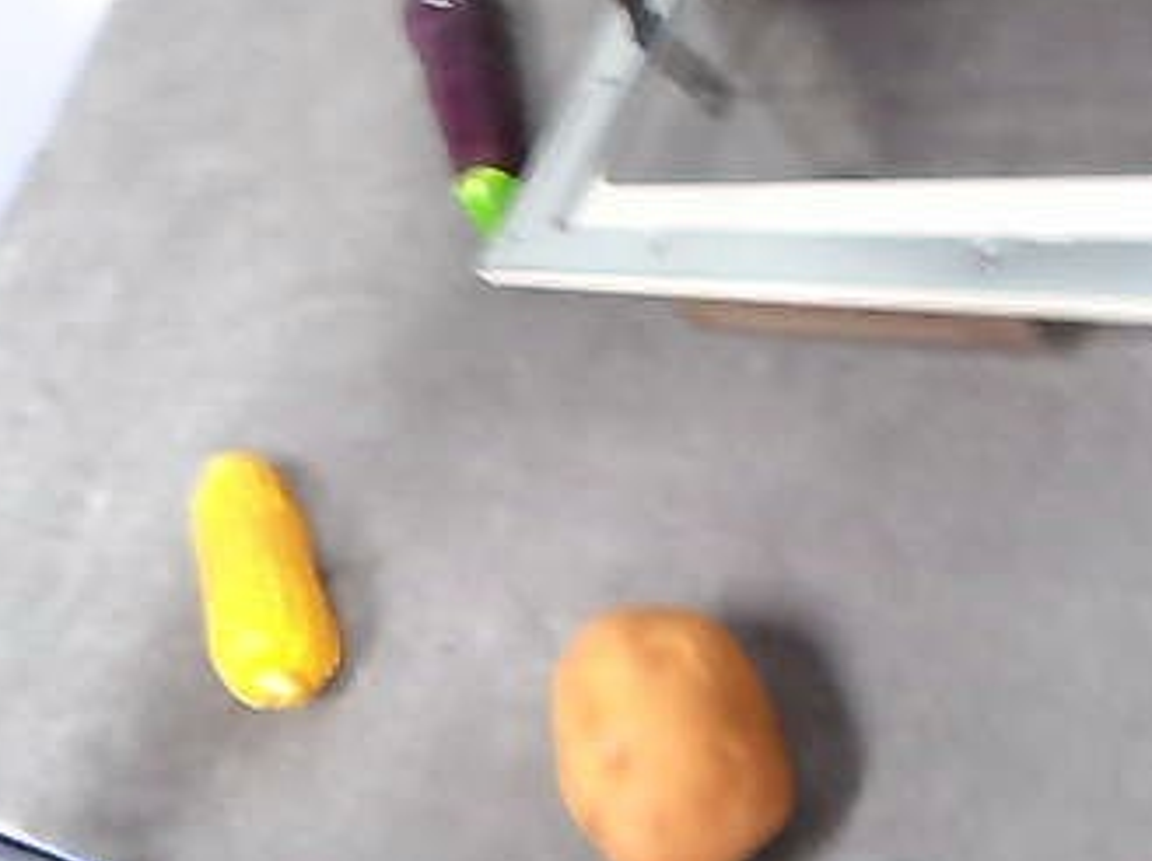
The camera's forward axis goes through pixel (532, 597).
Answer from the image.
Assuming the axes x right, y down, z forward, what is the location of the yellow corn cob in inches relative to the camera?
(-3.7, 0.6, 22.9)
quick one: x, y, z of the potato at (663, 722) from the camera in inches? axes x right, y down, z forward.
(1.4, 1.3, 16.8)
